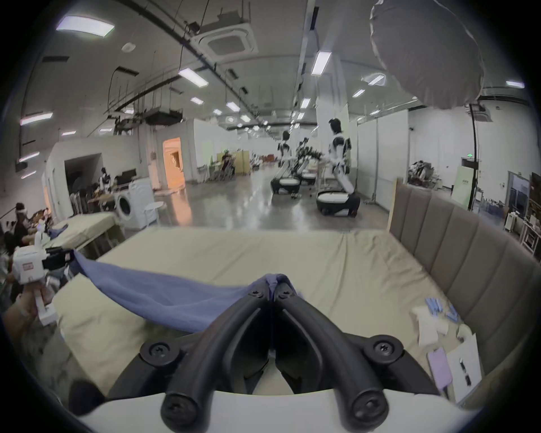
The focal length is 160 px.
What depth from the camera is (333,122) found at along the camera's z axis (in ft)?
6.856

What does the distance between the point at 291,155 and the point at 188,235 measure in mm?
3362

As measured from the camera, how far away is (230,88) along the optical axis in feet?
14.574

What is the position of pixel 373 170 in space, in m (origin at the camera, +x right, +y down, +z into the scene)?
(2.203, -0.977, 2.885)

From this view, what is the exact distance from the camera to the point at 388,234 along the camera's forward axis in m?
0.879

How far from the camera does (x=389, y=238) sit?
83.4cm

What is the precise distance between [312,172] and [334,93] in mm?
3306

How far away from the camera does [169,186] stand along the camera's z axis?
6896mm

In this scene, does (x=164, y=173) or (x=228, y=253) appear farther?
(x=164, y=173)

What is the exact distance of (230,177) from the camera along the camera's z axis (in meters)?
7.214

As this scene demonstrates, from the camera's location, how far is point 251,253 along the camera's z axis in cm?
81.2

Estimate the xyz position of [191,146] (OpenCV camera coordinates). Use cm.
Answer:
(-364.3, -322.5, 634.5)

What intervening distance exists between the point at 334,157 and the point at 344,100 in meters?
4.490

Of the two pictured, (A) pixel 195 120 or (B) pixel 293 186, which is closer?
(B) pixel 293 186

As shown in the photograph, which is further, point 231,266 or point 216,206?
point 216,206

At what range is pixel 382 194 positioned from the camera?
8.616 feet

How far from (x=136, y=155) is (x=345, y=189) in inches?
333.96
